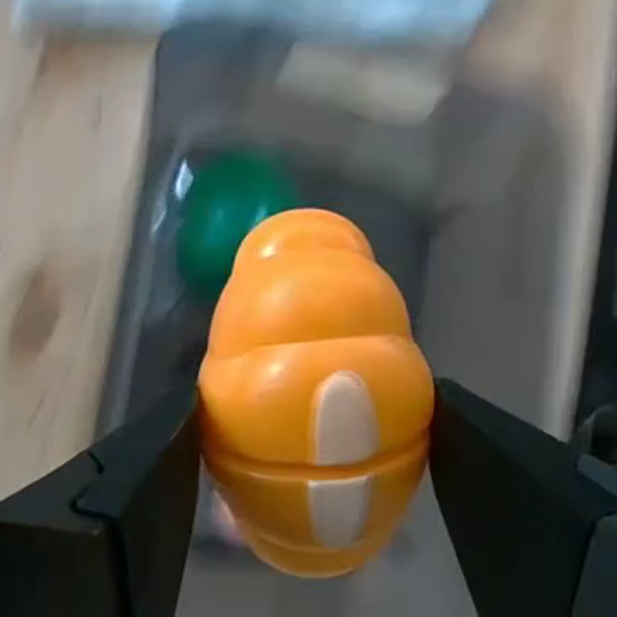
Question: I'm wondering whether the orange ribbed toy vegetable is less wide than 2 centimeters.
Answer: No.

Question: Looking at this picture, how long is the orange ribbed toy vegetable? No need to be exact.
Answer: 7 centimeters.

Question: Please tell me the depth of the orange ribbed toy vegetable as seen from the camera. No need to be exact.
Answer: 9 centimeters.

